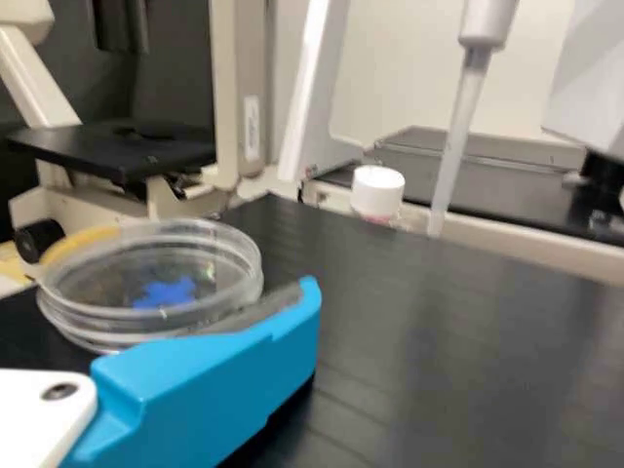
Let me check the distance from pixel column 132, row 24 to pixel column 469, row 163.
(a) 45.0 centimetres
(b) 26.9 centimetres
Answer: (a)
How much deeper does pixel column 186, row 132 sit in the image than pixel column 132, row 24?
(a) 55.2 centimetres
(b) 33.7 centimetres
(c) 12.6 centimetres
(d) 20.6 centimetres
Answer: (c)
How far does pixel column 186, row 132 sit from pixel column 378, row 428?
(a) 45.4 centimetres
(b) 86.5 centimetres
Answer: (a)
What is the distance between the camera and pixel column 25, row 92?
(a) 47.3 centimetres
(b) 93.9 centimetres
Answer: (a)
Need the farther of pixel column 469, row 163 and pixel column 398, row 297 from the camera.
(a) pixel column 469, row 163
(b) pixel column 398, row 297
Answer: (a)
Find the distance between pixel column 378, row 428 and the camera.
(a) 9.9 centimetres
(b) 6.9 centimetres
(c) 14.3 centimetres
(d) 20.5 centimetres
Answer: (c)
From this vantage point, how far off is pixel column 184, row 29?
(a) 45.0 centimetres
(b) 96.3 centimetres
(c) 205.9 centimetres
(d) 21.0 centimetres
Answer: (b)
